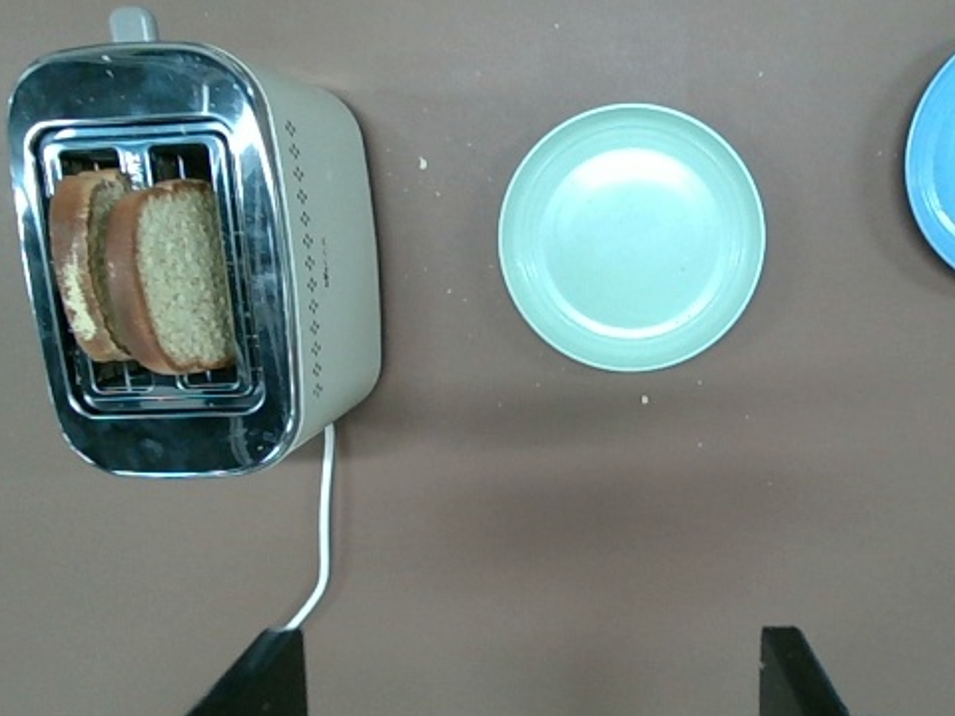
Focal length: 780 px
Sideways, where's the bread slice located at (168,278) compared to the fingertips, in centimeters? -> To be in line with the bread slice located at (168,278), the fingertips should slide 21.4 cm to the left.
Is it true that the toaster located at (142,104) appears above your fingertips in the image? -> Yes.
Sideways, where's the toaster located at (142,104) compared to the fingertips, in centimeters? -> To be in line with the toaster located at (142,104), the fingertips should slide 23.3 cm to the left.
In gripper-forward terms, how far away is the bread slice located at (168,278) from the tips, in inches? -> In the pointing direction, the distance still to close between the jaws and the bread slice located at (168,278) is 10.1 in.
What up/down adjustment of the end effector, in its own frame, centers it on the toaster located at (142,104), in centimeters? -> The gripper's vertical error to the toaster located at (142,104), expressed in its own frame, is 17.5 cm up.
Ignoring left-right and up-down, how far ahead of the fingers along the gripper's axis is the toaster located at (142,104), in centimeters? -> Along the gripper's pointing direction, the toaster located at (142,104) lies ahead of the fingertips by 27.1 cm.
